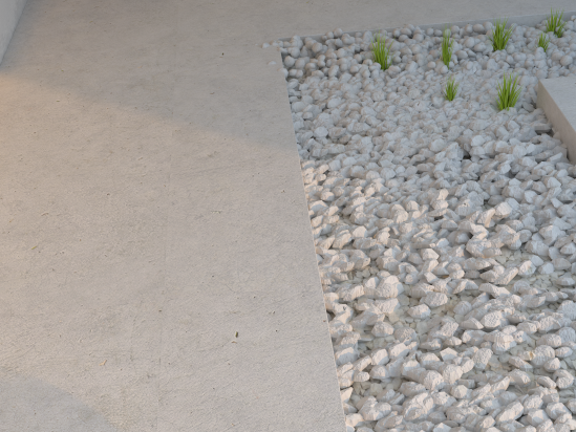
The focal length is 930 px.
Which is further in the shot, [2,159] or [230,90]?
[230,90]

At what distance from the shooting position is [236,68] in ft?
11.5

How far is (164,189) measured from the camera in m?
2.79

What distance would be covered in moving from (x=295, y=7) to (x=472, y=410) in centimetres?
242

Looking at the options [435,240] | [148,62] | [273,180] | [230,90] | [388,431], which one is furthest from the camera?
[148,62]

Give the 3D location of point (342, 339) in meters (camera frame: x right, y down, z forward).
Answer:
(0.13, 0.29, 2.19)

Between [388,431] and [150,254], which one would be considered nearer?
[388,431]

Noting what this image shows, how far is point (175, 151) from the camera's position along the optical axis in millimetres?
2988

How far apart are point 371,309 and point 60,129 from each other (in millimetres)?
1416

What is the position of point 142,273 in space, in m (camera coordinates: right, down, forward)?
(-0.38, 0.15, 2.44)

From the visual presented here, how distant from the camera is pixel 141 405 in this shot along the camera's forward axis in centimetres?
202

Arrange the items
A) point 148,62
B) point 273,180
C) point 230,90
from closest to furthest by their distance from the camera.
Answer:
1. point 273,180
2. point 230,90
3. point 148,62

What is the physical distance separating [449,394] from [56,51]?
2.38 m

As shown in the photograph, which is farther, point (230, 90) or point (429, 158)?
point (230, 90)

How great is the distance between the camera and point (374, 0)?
3984 mm

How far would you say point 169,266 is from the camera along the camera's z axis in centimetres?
246

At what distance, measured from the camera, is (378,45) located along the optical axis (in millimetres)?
3402

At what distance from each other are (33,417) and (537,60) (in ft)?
7.31

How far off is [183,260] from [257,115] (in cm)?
84

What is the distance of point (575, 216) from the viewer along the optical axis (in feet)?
8.35

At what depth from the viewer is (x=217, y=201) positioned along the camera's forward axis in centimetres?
271

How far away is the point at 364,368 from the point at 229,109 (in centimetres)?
134

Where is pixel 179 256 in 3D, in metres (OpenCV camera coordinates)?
(-0.29, 0.11, 2.49)
